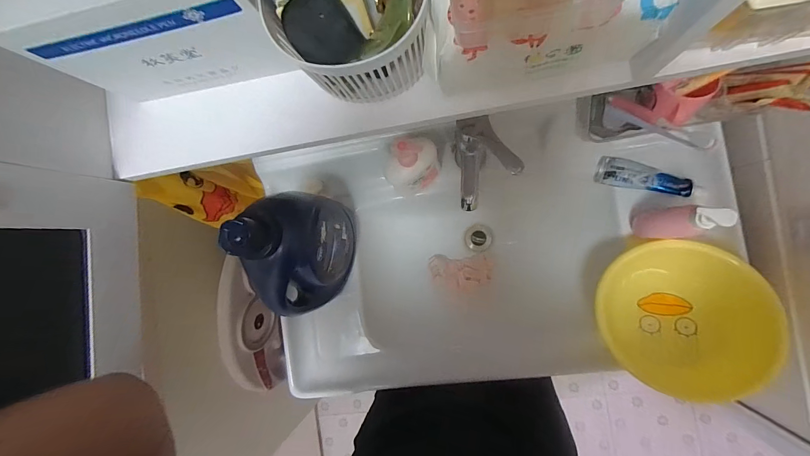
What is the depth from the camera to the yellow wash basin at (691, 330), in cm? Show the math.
Opposite edges: (595, 318), (787, 318)
Actual size across the view ≈ 30.5 cm
Size in pixels = 787 - 595 = 192 px
Focal length ≈ 340 px
Distance = focal length * actual size / size in pixels = 340 * 30.5 / 192 = 54.0 cm
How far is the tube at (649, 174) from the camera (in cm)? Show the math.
Opposite edges: (597, 168), (694, 187)
Actual size across the view ≈ 17.5 cm
Size in pixels = sqrt((694 - 597)^2 + (187 - 168)^2) = 99 px
Distance = focal length * actual size / size in pixels = 340 * 17.5 / 99 = 60.1 cm
